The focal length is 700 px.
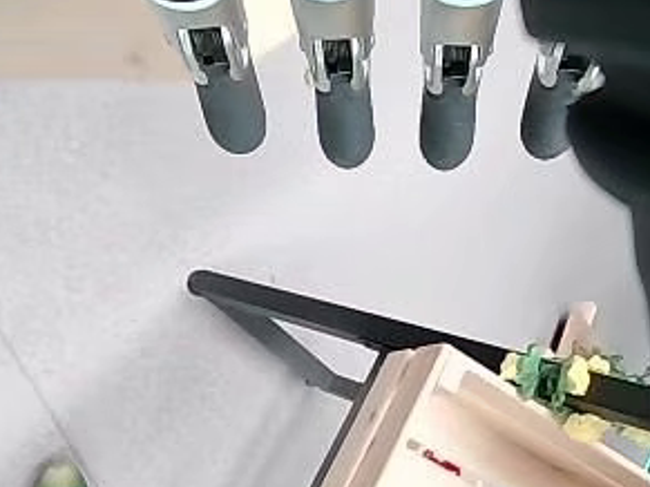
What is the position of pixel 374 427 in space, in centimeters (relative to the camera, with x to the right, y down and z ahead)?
(4.4, 16.8, 64.0)

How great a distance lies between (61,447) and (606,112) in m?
1.048

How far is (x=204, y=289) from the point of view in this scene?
42.86 inches

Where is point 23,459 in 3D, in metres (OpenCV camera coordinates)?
(-0.390, 0.287, 0.977)

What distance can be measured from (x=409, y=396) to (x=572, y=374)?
14.7 centimetres

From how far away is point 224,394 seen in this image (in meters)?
1.125

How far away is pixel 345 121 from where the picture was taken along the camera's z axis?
193mm

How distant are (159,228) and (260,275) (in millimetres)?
168

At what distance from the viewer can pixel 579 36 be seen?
2.53 inches

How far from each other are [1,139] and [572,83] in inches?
38.23

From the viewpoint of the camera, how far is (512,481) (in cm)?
70.0

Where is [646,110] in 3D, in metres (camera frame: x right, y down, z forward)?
(0.027, -0.011, 0.062)

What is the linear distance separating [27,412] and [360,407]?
19.88 inches

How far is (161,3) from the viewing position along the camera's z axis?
0.144m

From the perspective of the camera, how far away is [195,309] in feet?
3.658

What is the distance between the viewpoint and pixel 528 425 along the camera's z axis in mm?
650

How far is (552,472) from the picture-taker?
723 millimetres

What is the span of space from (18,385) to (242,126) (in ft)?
2.965
